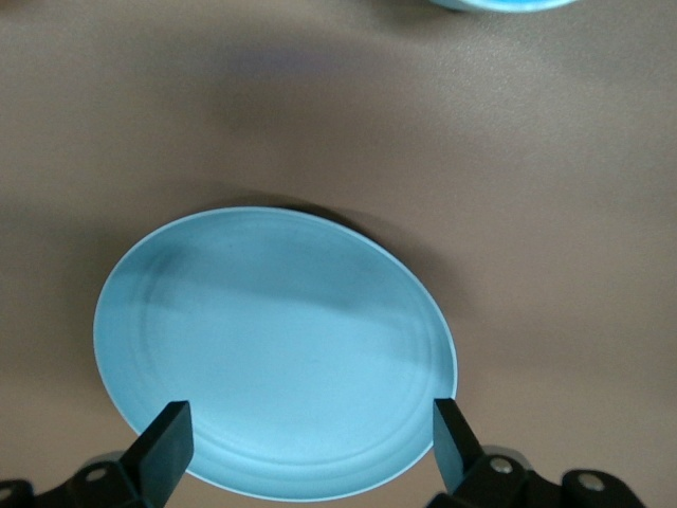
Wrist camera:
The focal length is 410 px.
The point at 127,358 and the point at 365,116 differ in depth, and the closer of them is the point at 365,116.
The image puts the point at 416,258 at a depth of 21.5 centimeters.
Between the point at 86,364 and the point at 103,95, the one more in the foreground is the point at 103,95.
